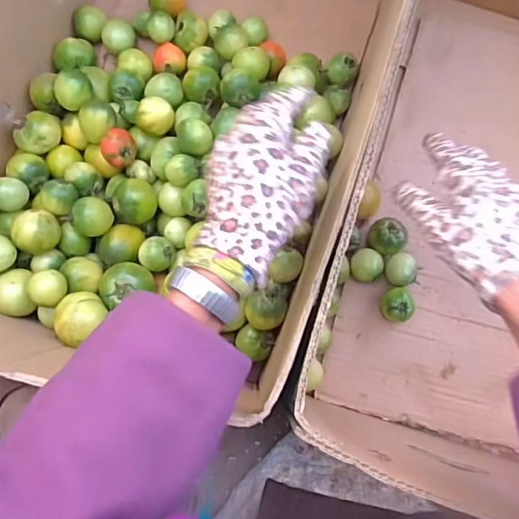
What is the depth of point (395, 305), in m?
0.496
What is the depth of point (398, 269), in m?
0.507
